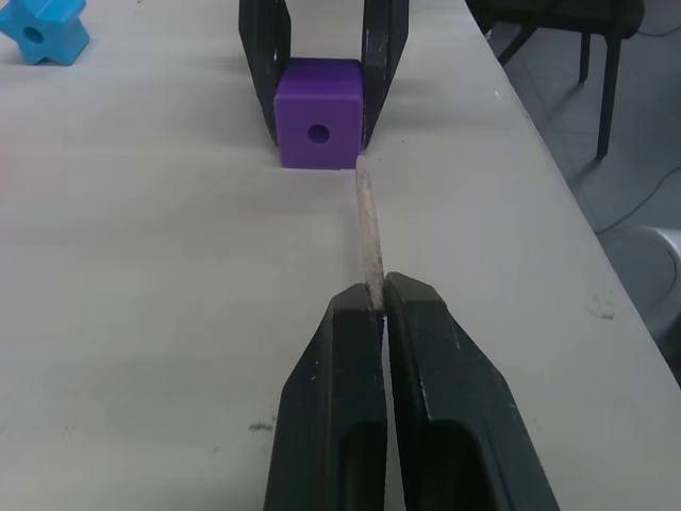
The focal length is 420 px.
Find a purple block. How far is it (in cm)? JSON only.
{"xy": [320, 93], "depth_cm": 13.9}
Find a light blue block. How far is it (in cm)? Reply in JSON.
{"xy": [46, 27], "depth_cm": 18.8}
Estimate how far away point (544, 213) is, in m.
0.144
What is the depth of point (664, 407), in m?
0.101
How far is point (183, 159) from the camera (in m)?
0.158
